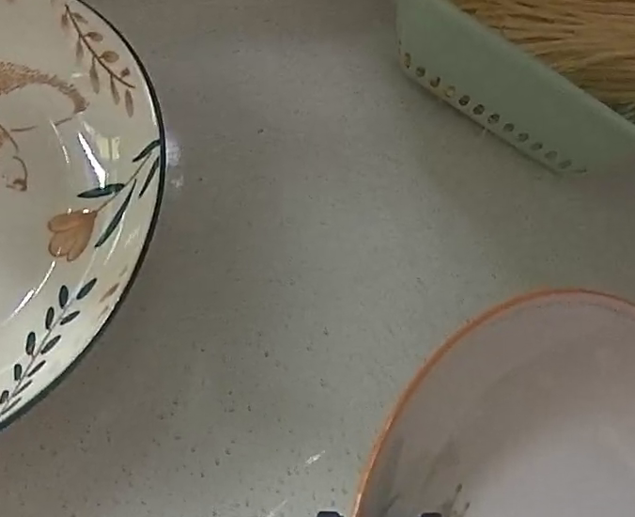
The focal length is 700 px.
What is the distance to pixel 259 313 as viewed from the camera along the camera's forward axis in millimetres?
232

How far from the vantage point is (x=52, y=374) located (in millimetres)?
178

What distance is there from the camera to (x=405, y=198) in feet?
0.875

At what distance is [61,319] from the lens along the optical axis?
201 mm

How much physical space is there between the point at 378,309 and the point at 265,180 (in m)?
0.062

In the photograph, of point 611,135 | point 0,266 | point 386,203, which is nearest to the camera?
point 0,266

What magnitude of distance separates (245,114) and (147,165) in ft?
0.208

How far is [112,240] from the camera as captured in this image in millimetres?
210

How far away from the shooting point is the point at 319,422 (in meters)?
0.220

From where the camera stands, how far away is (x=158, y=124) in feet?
0.706

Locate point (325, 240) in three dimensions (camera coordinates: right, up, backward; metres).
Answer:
(0.003, 0.007, -0.250)

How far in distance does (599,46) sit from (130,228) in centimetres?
18.4

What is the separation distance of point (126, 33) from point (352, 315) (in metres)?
0.146

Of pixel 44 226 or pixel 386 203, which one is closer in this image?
pixel 44 226

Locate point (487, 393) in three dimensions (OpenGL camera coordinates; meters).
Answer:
(0.046, -0.036, -0.183)

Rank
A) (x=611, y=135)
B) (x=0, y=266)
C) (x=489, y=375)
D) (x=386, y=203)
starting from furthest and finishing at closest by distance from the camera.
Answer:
(x=386, y=203), (x=611, y=135), (x=0, y=266), (x=489, y=375)

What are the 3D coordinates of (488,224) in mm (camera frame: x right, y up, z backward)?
(67, 14, -272)

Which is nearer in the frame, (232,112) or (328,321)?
(328,321)

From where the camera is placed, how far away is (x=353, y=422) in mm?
223

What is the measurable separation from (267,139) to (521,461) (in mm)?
147

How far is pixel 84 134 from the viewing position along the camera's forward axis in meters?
0.233

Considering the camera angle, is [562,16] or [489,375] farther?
[562,16]

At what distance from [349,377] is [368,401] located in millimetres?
10
